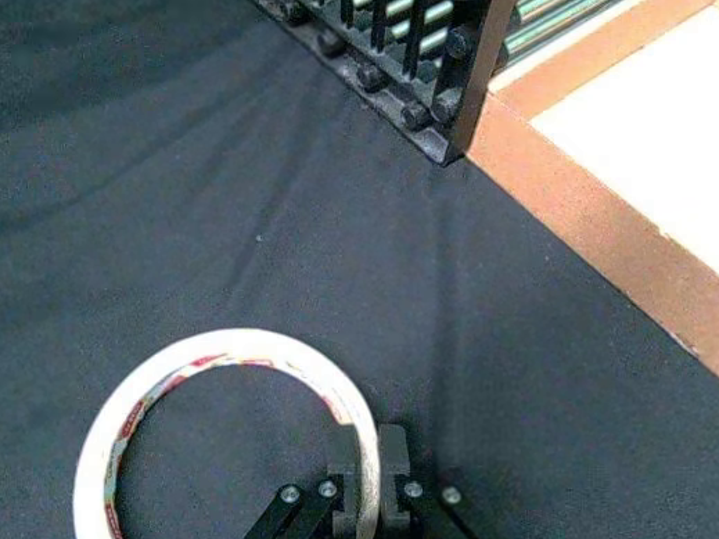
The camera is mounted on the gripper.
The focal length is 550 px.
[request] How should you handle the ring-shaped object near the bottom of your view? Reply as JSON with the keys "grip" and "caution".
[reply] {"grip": "pinch one side of the ring between the fingers", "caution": "squeeze gently so it doesn't bend out of shape"}
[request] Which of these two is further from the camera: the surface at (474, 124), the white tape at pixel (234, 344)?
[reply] The surface at (474, 124) is farther.
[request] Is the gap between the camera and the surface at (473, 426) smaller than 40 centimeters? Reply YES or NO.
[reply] YES
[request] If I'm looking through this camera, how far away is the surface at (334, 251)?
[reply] Looks like 21.8 centimeters.
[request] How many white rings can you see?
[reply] Just one
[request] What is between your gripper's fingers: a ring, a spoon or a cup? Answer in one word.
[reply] Ring
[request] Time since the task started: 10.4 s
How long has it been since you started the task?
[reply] 10.4 s
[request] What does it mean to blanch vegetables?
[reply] Boil briefly, then chill in ice water
